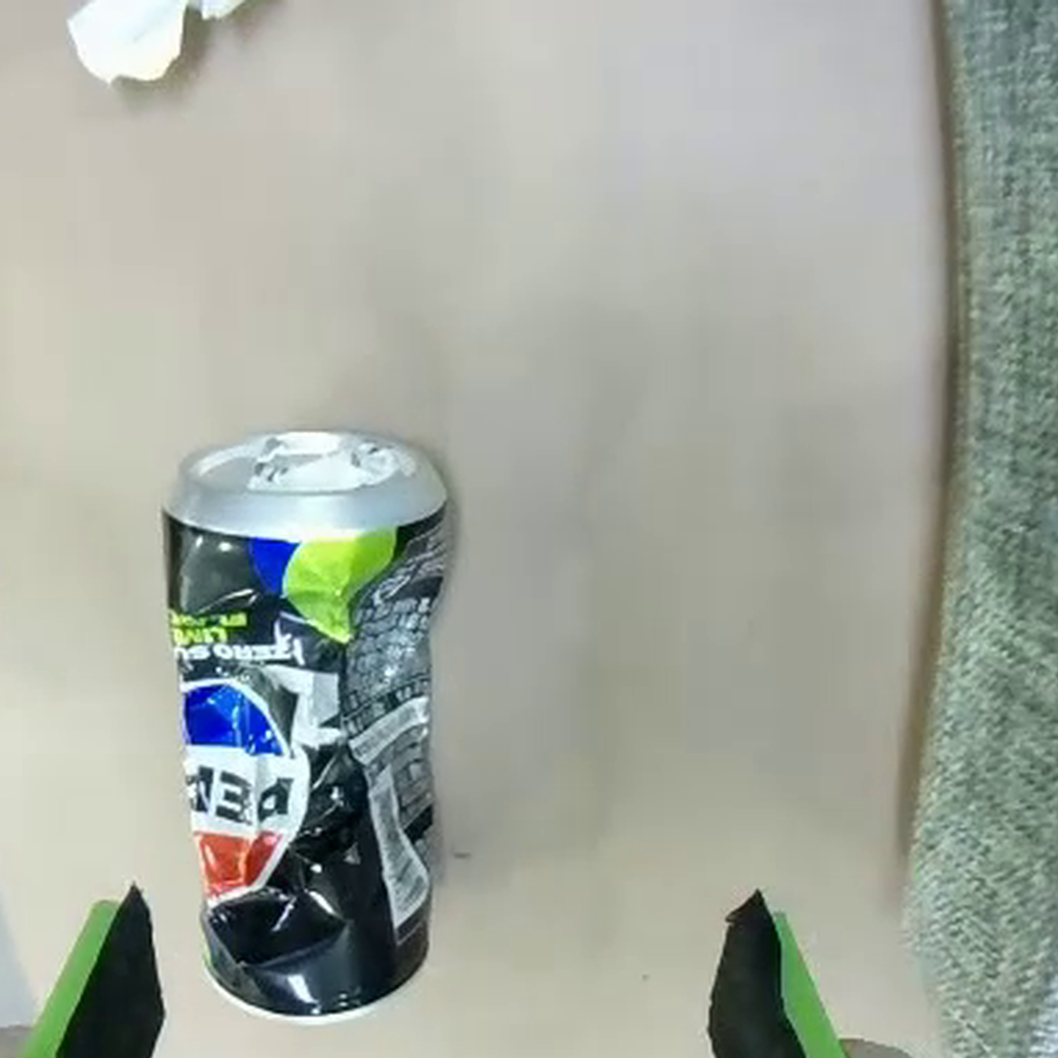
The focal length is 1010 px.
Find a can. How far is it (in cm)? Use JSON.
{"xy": [303, 724], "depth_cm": 18.0}
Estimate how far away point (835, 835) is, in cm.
20.5
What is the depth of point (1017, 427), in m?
0.14
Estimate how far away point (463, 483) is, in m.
0.20
